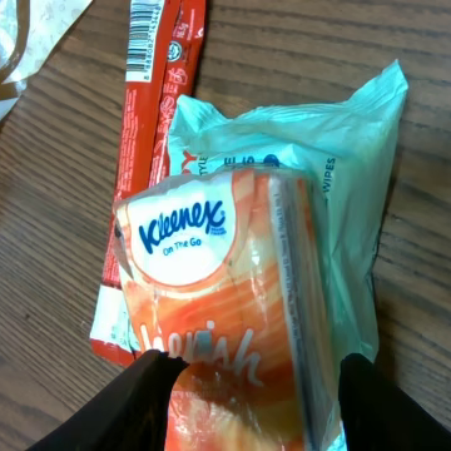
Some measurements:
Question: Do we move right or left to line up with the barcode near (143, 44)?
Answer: left

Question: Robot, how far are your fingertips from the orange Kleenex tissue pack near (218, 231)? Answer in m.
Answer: 0.034 m

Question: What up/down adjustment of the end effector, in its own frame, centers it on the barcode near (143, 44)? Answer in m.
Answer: 0.069 m up

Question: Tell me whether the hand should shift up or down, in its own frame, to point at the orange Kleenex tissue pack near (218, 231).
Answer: up

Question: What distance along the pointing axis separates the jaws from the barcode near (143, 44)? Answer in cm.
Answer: 9.8 cm

